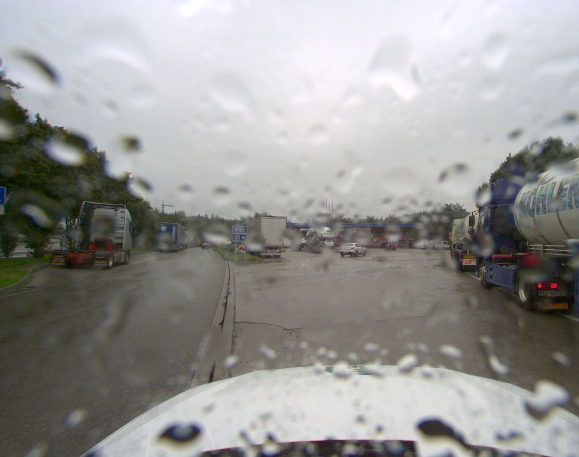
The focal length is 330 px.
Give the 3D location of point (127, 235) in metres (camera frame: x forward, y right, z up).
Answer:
(24.29, -10.59, -0.53)

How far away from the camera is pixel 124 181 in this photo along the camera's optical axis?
35985 mm

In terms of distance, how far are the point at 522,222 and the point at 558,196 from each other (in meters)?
1.98

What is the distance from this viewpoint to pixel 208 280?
13.5 meters

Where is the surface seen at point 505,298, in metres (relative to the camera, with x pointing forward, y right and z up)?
(7.83, 5.80, -1.87)

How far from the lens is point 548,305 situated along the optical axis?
591 centimetres

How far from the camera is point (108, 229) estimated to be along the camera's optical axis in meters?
23.4

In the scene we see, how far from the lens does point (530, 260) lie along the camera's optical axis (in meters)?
7.56

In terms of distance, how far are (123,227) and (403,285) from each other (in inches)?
753

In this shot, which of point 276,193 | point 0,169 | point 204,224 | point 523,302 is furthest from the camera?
point 204,224

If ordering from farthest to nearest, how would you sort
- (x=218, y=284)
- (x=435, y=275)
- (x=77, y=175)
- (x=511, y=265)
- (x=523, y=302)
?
1. (x=77, y=175)
2. (x=435, y=275)
3. (x=218, y=284)
4. (x=511, y=265)
5. (x=523, y=302)

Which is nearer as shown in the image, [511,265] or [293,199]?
[511,265]

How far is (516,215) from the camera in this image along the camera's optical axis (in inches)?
295

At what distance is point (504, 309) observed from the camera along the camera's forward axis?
6571 mm

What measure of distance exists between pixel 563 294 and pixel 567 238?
1413 millimetres

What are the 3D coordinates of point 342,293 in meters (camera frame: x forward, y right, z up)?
(9.40, 1.59, -1.89)

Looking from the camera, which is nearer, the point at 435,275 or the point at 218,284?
the point at 218,284

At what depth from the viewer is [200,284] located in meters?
12.1

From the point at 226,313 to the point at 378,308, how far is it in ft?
10.9

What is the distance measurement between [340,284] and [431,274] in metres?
6.15

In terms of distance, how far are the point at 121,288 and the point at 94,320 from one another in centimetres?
1764

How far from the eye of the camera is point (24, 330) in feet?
21.2

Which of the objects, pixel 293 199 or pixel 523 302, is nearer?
pixel 523 302
